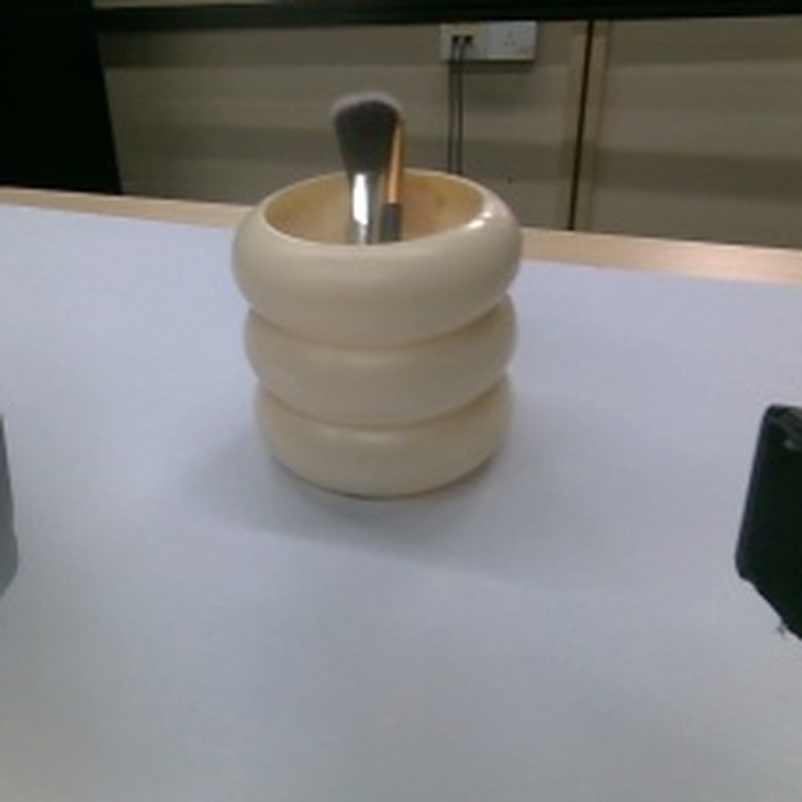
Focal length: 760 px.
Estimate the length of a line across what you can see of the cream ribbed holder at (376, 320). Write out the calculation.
Real span ≈ 9.4 cm
Edge pixels: (246, 334), (513, 334)
Span in pixels = 513 − 246 = 267 px
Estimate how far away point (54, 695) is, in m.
0.223
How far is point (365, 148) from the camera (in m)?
0.287
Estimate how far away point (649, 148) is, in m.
1.425
